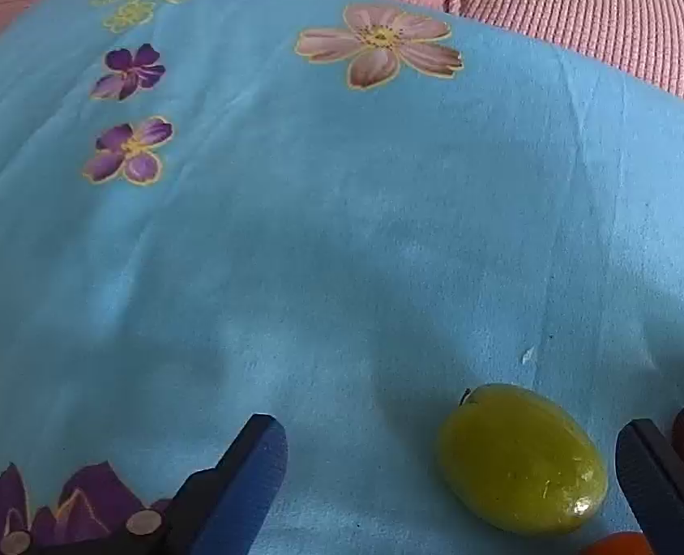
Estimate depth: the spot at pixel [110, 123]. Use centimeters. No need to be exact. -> 21 centimeters
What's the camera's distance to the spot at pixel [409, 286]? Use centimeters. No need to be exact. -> 17 centimeters
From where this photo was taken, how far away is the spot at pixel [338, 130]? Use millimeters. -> 212 millimeters
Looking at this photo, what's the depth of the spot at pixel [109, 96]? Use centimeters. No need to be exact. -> 22 centimeters
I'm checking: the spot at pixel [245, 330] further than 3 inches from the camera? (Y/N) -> Y
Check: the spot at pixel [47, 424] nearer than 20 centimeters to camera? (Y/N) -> Y
